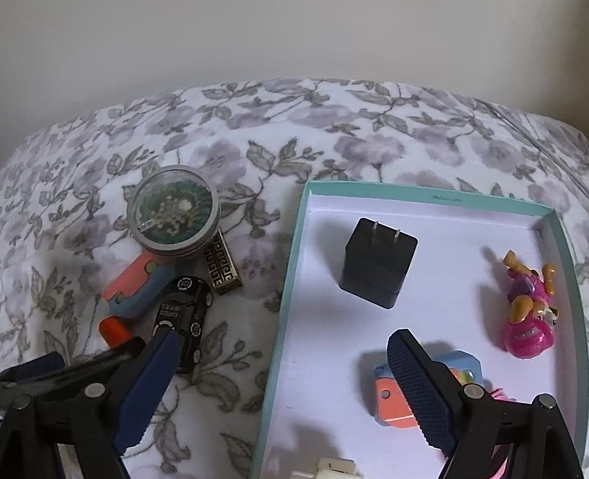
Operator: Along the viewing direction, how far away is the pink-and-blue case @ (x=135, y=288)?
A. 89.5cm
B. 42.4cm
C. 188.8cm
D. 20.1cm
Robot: D
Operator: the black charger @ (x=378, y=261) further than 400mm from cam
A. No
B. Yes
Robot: A
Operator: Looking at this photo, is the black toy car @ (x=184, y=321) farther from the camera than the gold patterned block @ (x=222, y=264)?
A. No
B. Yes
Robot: A
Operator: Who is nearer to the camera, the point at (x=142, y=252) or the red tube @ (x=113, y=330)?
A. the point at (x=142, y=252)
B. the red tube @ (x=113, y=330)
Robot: B
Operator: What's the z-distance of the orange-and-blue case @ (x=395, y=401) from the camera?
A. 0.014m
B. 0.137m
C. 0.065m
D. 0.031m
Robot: B
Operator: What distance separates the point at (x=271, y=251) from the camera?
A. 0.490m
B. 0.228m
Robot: B
